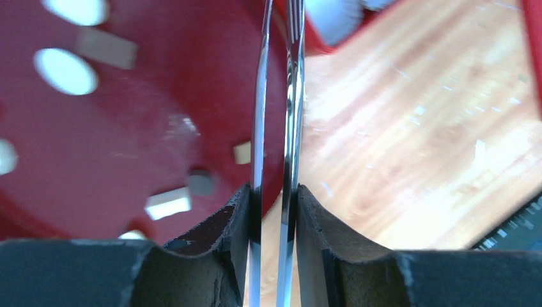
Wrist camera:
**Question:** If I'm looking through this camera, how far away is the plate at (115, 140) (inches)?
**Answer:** 9.6 inches

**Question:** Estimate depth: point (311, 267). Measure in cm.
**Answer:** 8.3 centimeters

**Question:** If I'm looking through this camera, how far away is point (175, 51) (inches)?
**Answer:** 9.2 inches

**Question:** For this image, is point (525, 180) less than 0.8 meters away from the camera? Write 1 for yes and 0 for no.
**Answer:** 1

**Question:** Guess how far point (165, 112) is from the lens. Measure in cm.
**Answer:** 24.6 centimeters

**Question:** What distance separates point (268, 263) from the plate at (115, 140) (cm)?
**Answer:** 20.6 centimeters

